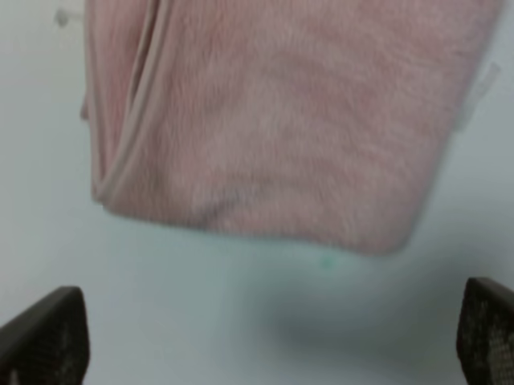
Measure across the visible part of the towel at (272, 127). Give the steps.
Real size ≈ 19.2 cm
Endpoints: (90, 127), (452, 127)
Apparent size = 452 - 90 = 362 px
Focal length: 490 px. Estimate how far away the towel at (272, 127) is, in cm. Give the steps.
Distance from the camera = focal length × real size / apparent size = 490 × 19.2 / 362 = 26.0 cm
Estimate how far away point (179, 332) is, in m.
0.304
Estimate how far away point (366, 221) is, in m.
0.279
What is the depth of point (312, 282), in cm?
30.1
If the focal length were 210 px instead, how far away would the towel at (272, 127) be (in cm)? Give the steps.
Distance from the camera = focal length × real size / apparent size = 210 × 19.2 / 362 = 11.1 cm
